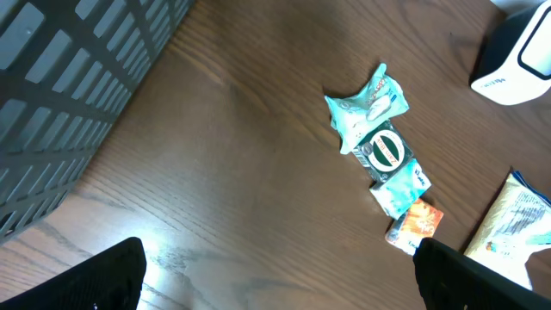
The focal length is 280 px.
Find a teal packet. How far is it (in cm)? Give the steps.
Position in the image: (360, 111)
Edges: (332, 126), (400, 87)
Apparent size = √((400 − 332)² + (126 − 87)²) = 78 px
True size ≈ 10.6 cm
Distance from the camera = focal length × true size / apparent size = 280 × 10.6 / 78 = 38.1 cm
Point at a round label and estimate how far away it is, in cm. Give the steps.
Position in the image: (389, 151)
Edges: (385, 171), (389, 130)
Apparent size = √((389 − 385)² + (171 − 130)²) = 41 px
True size ≈ 5.6 cm
Distance from the camera = focal length × true size / apparent size = 280 × 5.6 / 41 = 38.2 cm
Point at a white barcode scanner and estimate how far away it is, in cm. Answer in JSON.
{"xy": [511, 80], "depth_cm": 39.2}
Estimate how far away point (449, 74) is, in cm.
42.9
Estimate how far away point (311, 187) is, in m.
0.38
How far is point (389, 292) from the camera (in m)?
0.41
